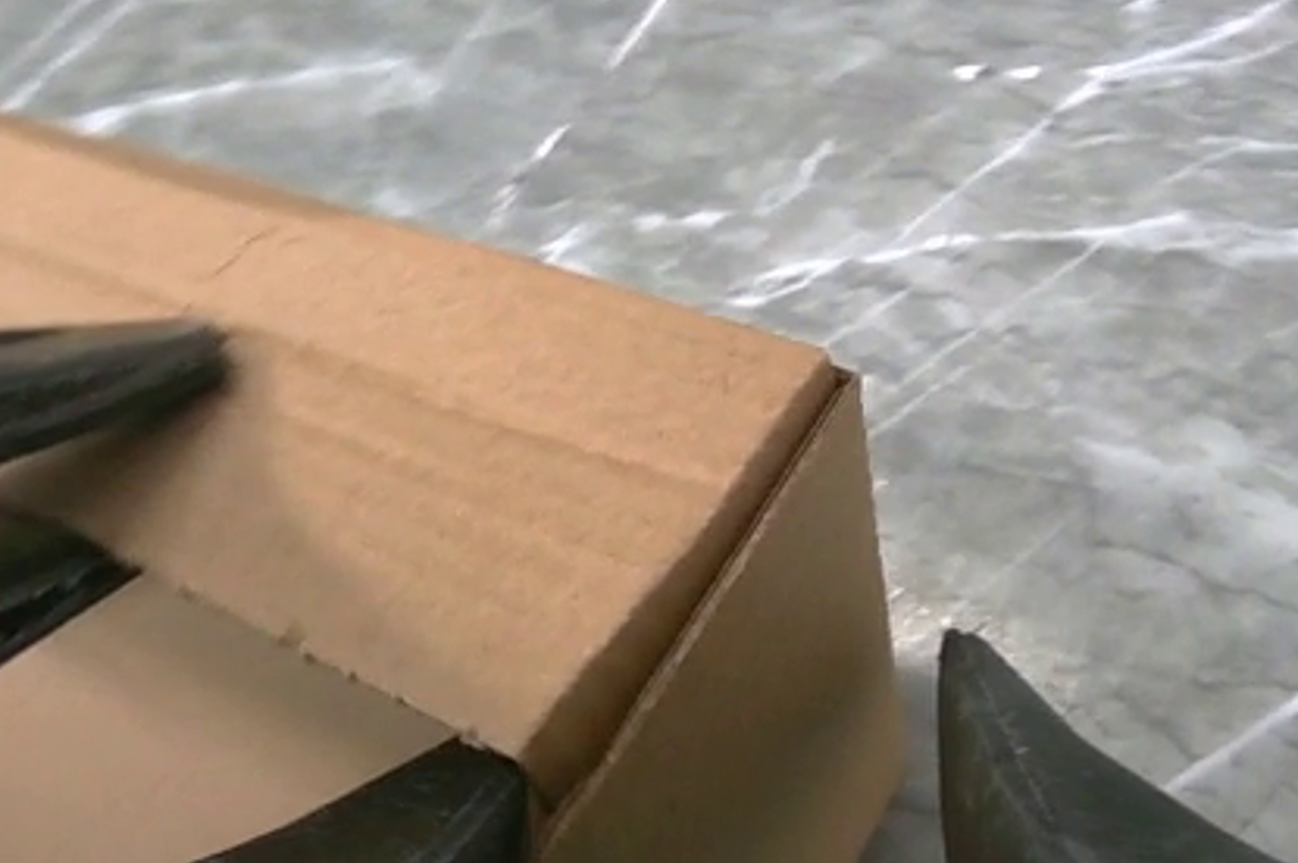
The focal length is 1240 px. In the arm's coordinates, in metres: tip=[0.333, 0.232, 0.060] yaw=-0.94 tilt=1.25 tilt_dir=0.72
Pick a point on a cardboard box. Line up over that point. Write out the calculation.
Cardboard box: pixel (523, 508)
Spot straight below the gripper: (782, 661)
Gap right in the picture: about -0.009 m
Gap up in the picture: about 0.003 m
Picture right, in the arm's axes = (cos(yaw), sin(yaw)) = (cos(-0.94), sin(-0.94)) = (0.590, -0.808)
Picture up, in the arm's axes = (-sin(yaw), cos(yaw)) = (0.808, 0.590)
Move = gap right * picture right + gap up * picture up = -0.009 * (0.590, -0.808) + 0.003 * (0.808, 0.590) = (-0.003, 0.009) m
Goal = tip + move = (0.333, 0.232) + (-0.003, 0.009) = (0.330, 0.241) m
Distance to move = sqrt((-0.003)^2 + 0.009^2) = 0.009 m
Lined up before moving (within 0.02 m)? 0.009 < 0.02, so yes
